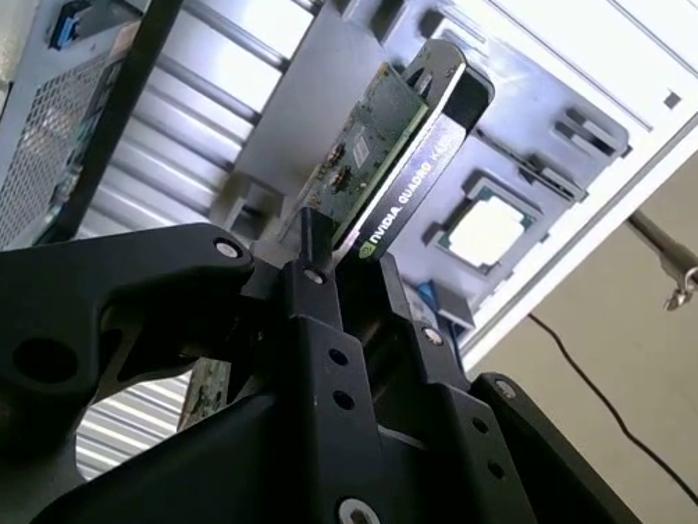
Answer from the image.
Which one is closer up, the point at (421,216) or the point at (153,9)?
point at (153,9)
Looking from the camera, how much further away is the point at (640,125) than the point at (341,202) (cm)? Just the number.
22.8
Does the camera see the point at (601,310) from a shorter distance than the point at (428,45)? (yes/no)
No
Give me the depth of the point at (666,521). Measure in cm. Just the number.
203.4
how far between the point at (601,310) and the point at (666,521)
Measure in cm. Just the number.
106.9
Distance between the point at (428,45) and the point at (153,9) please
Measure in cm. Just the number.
22.8
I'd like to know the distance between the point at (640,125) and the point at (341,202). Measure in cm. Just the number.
31.0
